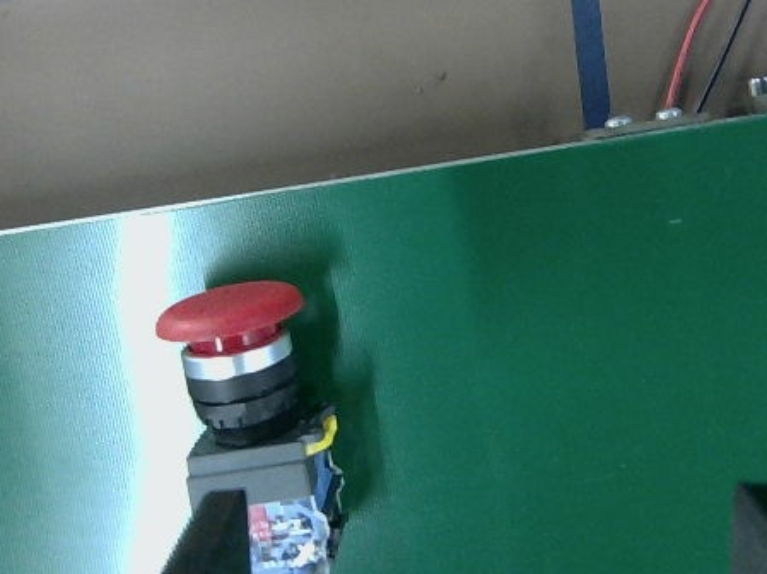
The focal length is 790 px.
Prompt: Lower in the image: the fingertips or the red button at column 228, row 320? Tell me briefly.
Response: The fingertips are lower in the image.

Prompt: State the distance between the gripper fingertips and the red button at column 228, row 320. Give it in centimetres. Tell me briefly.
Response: Looks like 8.6 cm.

